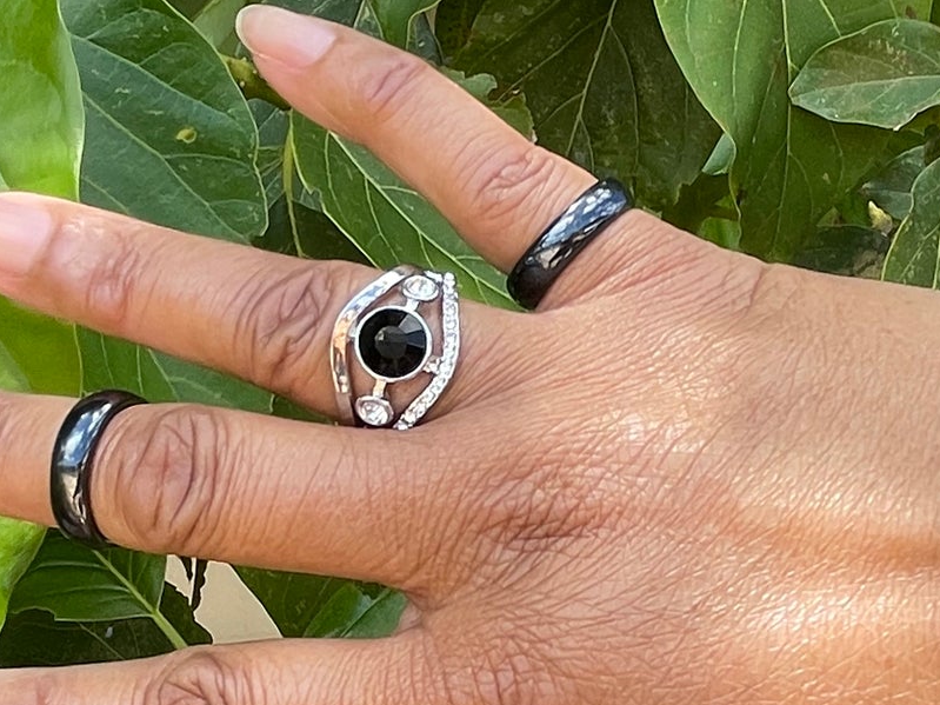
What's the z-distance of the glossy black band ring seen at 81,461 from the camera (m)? 0.257
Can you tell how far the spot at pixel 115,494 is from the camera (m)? 0.259
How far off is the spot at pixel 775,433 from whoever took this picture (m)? 0.272
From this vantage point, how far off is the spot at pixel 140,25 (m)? 0.304
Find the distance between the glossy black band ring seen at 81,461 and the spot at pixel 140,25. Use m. 0.078
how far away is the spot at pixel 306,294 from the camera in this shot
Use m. 0.275
